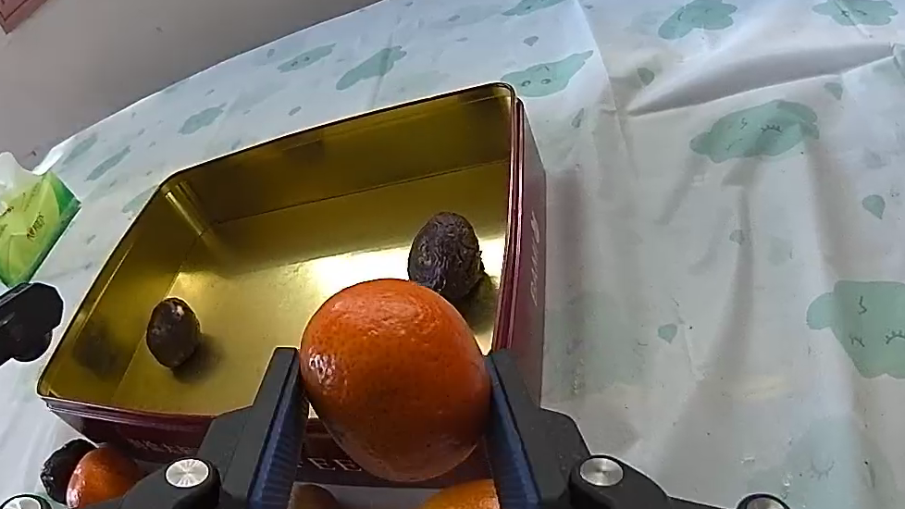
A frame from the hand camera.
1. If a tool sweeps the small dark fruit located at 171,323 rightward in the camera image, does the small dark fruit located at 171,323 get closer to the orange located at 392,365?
yes
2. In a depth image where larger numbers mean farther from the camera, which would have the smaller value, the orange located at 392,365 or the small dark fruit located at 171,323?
the orange
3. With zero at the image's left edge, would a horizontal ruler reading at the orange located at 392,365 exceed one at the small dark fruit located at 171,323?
yes
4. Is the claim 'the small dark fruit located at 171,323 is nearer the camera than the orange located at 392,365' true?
no
